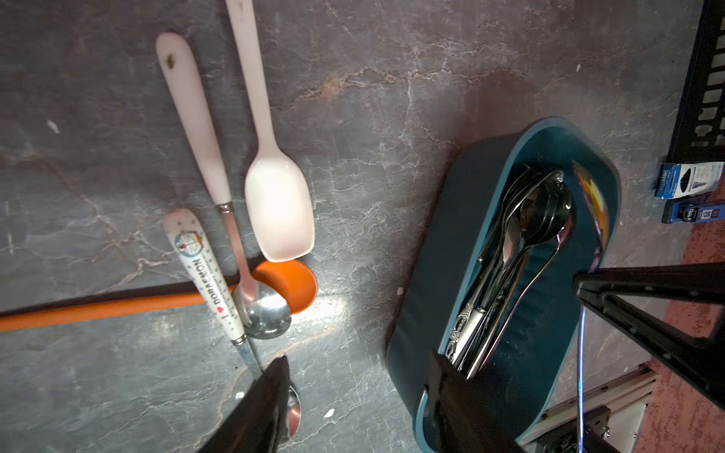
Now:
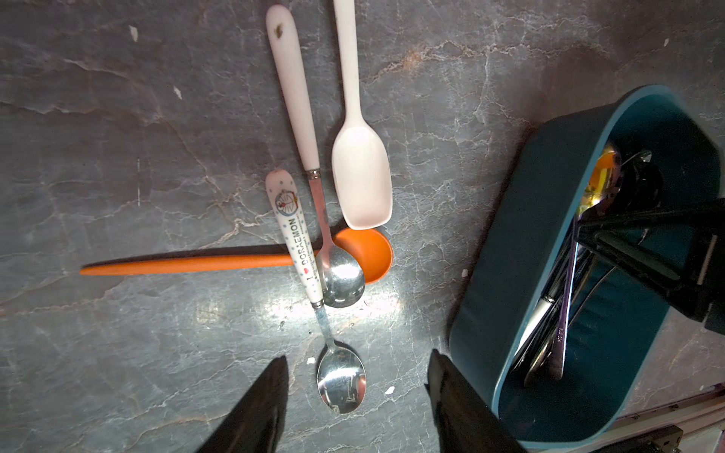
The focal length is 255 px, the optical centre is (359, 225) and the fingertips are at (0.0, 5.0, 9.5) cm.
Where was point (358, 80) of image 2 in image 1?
[269, 109]
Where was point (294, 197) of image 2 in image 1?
[198, 237]
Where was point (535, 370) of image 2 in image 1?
[473, 377]
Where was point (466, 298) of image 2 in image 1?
[400, 316]
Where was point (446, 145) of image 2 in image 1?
[373, 169]
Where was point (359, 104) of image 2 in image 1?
[272, 133]
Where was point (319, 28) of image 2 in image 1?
[224, 55]
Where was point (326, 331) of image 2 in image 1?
[251, 365]
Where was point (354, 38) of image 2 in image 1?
[261, 66]
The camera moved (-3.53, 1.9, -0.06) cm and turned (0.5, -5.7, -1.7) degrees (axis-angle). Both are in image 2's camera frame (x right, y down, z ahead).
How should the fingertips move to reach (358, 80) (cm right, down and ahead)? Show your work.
Same point in image 1: (269, 109)
Lens distortion: small
Corrected for the turn = (269, 109) rotated by (-0.5, 5.7, 1.7) degrees = (300, 113)
Disparity in x = 300 - 358 = -58 px
Pixels from centre = 300 - 359 = -59 px
Depth = (focal length * move right - pixels from centre * move ahead) / disparity = (255 * (-3.53) - (-59) * (-0.06)) / (-58) = (-900.15 - 3.54) / (-58) = -903.69 / (-58) = 15.6 cm
Right of the camera: about -0.1 cm
Down from the camera: about -8.3 cm
From the fingertips = (right, down, depth) - fingertips = (-0.1, -8.3, 15.6) - (0.0, 5.0, 9.5) = (-0.1, -13.3, 6.1) cm
Between the fingers? no
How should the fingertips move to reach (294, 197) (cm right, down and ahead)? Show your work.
Same point in image 1: (198, 237)
Lens distortion: small
Corrected for the turn = (198, 237) rotated by (-0.5, 5.7, 1.7) degrees = (231, 234)
Disparity in x = 231 - 294 = -63 px
Pixels from centre = 231 - 359 = -128 px
Depth = (focal length * move right - pixels from centre * move ahead) / disparity = (255 * (-3.53) - (-128) * (-0.06)) / (-63) = (-900.15 - 7.68) / (-63) = -907.83 / (-63) = 14.4 cm
Right of the camera = (x - centre x) * depth / focal length = (294 - 359) * 14.4 / 255 = -3.7 cm
Down from the camera = (y - centre y) * depth / focal length = (197 - 225) * 14.4 / 255 = -1.6 cm
From the fingertips = (right, down, depth) - fingertips = (-3.7, -1.6, 14.4) - (0.0, 5.0, 9.5) = (-3.7, -6.6, 4.9) cm
Between the fingers? no
